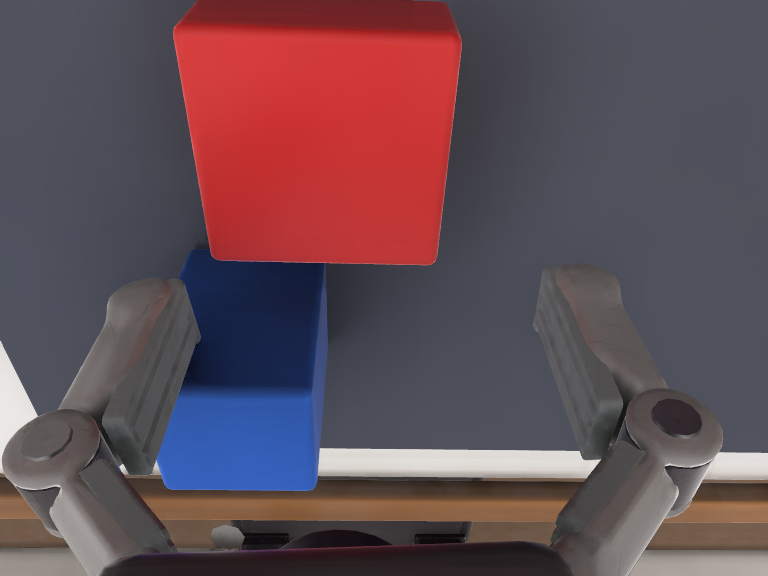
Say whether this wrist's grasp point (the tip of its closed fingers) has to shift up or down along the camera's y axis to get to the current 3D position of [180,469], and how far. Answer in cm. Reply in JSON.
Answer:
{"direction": "down", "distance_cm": 3.8}

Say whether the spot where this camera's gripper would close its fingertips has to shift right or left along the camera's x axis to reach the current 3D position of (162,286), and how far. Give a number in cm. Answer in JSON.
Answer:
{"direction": "left", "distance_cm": 3.7}

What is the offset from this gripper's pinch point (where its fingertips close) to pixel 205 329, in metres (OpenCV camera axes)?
(-0.036, 0.006, 0.014)

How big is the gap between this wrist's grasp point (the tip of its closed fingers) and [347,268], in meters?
0.05

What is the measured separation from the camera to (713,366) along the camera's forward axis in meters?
0.19

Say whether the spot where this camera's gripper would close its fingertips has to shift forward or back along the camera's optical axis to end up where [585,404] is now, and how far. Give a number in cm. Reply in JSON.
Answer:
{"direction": "back", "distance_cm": 2.6}

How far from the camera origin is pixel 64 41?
0.413 ft

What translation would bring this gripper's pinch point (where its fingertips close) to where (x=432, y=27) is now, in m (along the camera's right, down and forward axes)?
(0.012, -0.045, -0.023)

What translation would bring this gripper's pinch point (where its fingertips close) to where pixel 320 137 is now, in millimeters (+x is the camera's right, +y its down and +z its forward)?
(-7, -29, -15)

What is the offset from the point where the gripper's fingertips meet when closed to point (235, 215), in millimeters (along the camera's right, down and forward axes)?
(-24, -16, -5)

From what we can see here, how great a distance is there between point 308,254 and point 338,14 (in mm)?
44

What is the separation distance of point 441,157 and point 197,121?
0.140 ft

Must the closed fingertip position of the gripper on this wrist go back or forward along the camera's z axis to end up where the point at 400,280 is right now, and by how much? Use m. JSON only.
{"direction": "forward", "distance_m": 0.047}

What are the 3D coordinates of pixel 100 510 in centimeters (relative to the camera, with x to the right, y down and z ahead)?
(-3.7, 2.9, 7.9)

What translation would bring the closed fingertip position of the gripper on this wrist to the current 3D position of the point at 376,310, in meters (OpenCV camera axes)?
(0.002, 0.004, 0.054)

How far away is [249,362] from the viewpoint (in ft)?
0.42

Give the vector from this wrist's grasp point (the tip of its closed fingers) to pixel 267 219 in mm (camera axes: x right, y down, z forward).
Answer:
(-19, -16, -5)

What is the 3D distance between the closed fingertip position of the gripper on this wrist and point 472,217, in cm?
4.8

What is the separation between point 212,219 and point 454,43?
5.4 centimetres

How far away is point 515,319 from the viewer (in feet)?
0.58
